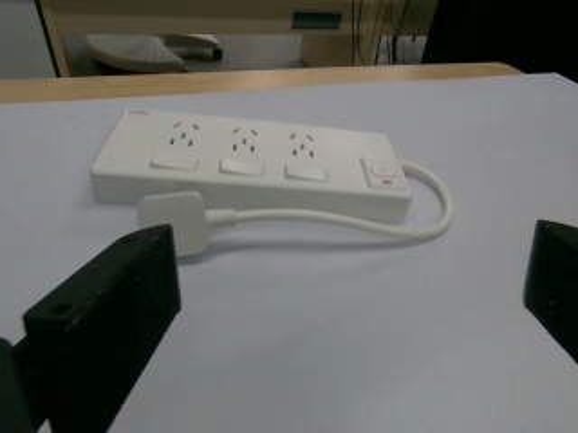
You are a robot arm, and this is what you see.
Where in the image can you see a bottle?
This photo doesn't show any bottle.

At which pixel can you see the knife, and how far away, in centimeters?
This photo doesn't show any knife.

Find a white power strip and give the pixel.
(250,165)

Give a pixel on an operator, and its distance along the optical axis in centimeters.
I can't see the operator here.

